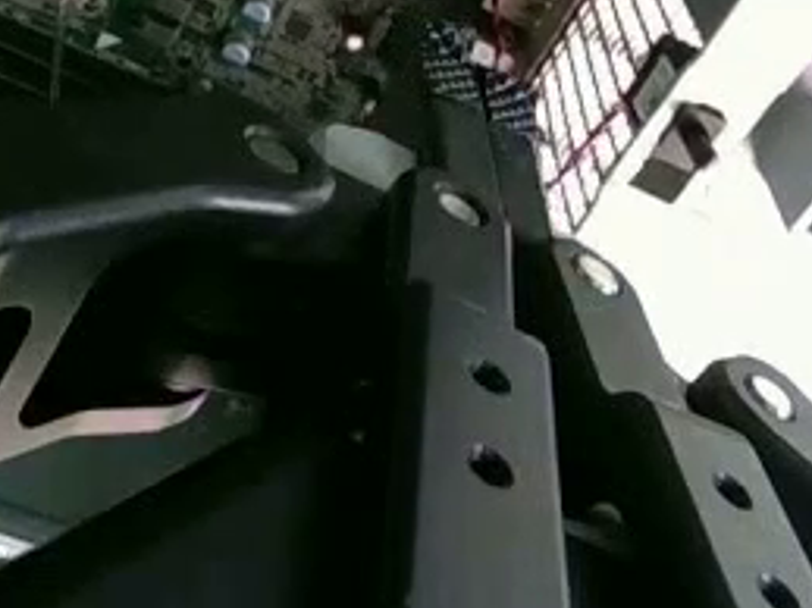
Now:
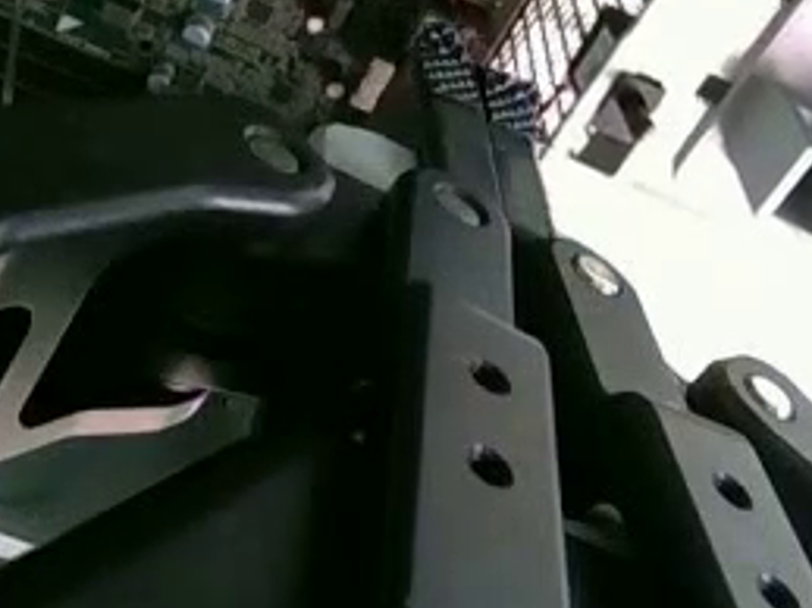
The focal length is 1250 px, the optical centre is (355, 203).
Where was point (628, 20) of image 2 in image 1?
[690, 51]
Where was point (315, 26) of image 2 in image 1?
[354, 44]
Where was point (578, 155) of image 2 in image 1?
[635, 180]
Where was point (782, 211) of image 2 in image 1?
out of view
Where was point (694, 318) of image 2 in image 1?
[723, 330]
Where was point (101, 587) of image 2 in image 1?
on the gripper
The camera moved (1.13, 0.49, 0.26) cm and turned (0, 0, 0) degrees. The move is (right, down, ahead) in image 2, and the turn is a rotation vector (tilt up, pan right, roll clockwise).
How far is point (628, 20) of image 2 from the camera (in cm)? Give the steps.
Match in image 1: (690, 51)
Lens distortion: small
Without the rotation = (690, 51) rotated by (0, 0, 0) degrees = (690, 51)
Disparity in x = 690 - 628 = 62 px
Pixels from centre = 690 - 355 = 335 px
Depth = (focal length × move right - pixels from centre × move ahead) / disparity = (1250 × 1.13 - 335 × 0.26) / 62 = (1412.5 - 87.1) / 62 = 1325.4 / 62 = 21.4 cm
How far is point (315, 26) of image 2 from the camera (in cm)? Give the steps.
Match in image 1: (354, 44)
Lens distortion: small
Without the rotation = (354, 44) rotated by (0, 0, 0) degrees = (354, 44)
Disparity in x = 354 - 315 = 39 px
Pixels from centre = 354 - 355 = -1 px
Depth = (focal length × move right - pixels from centre × move ahead) / disparity = (1250 × 1.13 - (-1) × 0.26) / 39 = (1412.5 - (-0.26)) / 39 = 1412.76 / 39 = 36.2 cm
